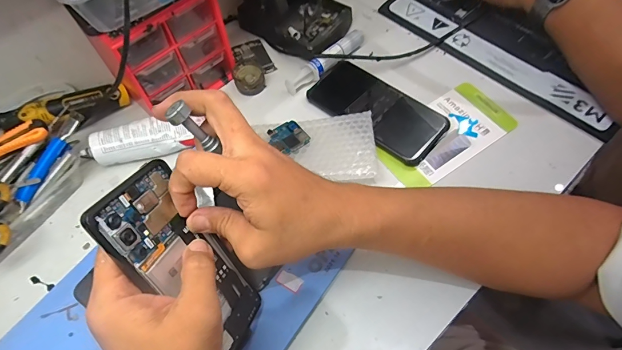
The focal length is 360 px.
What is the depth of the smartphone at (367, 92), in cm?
43.5
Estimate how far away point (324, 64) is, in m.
0.457
